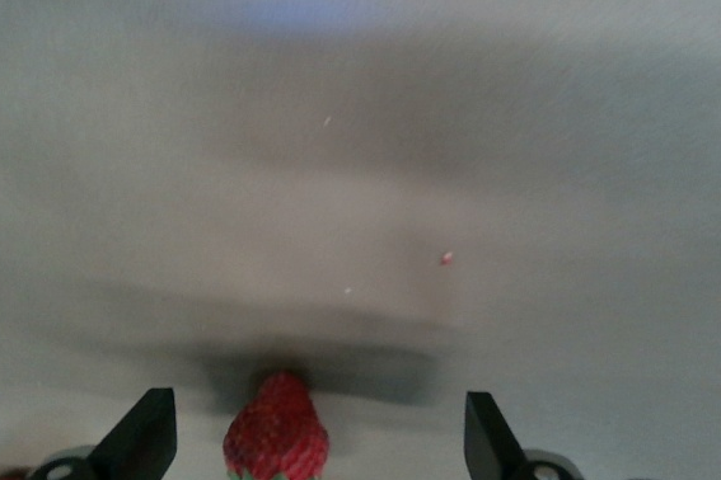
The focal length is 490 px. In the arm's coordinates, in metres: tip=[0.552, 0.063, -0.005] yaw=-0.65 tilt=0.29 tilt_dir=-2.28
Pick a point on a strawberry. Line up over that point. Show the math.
Strawberry: at (276, 440)
Where the gripper would land: (325, 401)
Offset right in the image ≈ -0.013 m
Offset up in the image ≈ 0.005 m, after correcting for the viewing angle (in raw pixels, the point is below the landing spot)
Image right, in the arm's axes = (cos(yaw), sin(yaw)) = (cos(-0.65), sin(-0.65)) = (0.796, -0.605)
Image up, in the arm's axes = (-sin(yaw), cos(yaw)) = (0.605, 0.796)
Move = offset right × image right + offset up × image up = -0.013 × (0.796, -0.605) + 0.005 × (0.605, 0.796) = (-0.007, 0.012) m
New position = tip + move = (0.552, 0.063) + (-0.007, 0.012) = (0.545, 0.075) m
Distance to move = √((-0.007)² + 0.012²) = 0.014 m
Already lined up (within 0.02 m)? 0.014 < 0.02, so yes
